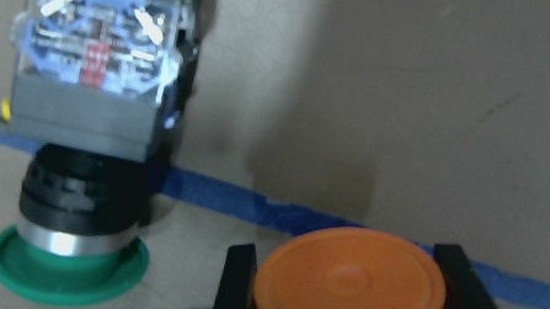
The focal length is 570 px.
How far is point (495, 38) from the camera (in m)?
0.157
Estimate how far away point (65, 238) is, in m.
0.132
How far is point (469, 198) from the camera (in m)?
0.169
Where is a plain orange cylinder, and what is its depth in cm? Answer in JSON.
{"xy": [346, 297], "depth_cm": 12.4}
